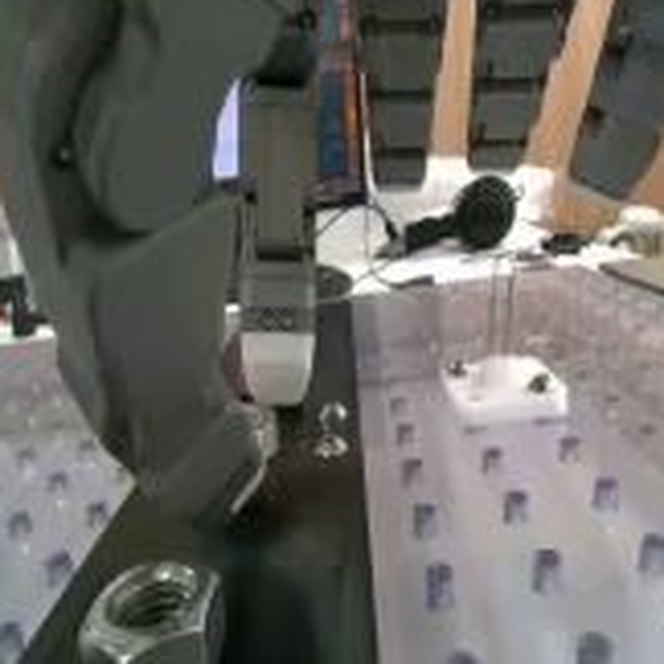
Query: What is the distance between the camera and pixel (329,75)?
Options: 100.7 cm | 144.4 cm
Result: 100.7 cm
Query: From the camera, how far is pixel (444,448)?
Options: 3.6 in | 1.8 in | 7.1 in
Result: 7.1 in
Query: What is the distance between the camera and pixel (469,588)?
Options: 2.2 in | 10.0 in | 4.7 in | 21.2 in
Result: 4.7 in
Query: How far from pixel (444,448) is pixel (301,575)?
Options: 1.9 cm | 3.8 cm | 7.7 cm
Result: 7.7 cm
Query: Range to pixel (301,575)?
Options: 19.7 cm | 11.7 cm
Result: 11.7 cm
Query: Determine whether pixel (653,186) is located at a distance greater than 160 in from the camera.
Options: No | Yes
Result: No
